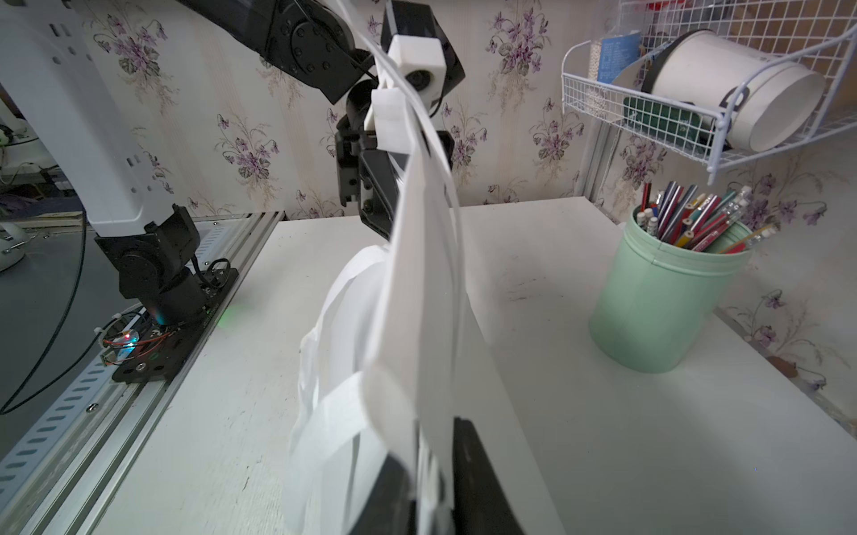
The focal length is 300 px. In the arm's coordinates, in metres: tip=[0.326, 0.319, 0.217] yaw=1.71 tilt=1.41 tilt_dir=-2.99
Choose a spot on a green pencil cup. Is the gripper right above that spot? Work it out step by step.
Green pencil cup: at (665, 286)
Where the gripper would land: (433, 437)
Gap right in the picture ~ 0.221 m
Gap up in the picture ~ 0.181 m
Picture right, in the arm's axes = (cos(yaw), sin(yaw)) = (cos(1.71), sin(1.71)) = (-0.139, 0.990)
Picture up, in the arm's axes = (-sin(yaw), cos(yaw)) = (-0.990, -0.139)
Move = gap right * picture right + gap up * picture up = 0.221 * (-0.139, 0.990) + 0.181 * (-0.990, -0.139) = (-0.210, 0.194) m
New position = tip + move = (0.326, 0.319) + (-0.210, 0.194) = (0.116, 0.513) m
Distance to move = sqrt((-0.210)**2 + 0.194**2) = 0.286 m
Lined up (within 0.02 m)? 0.286 >= 0.02, so no
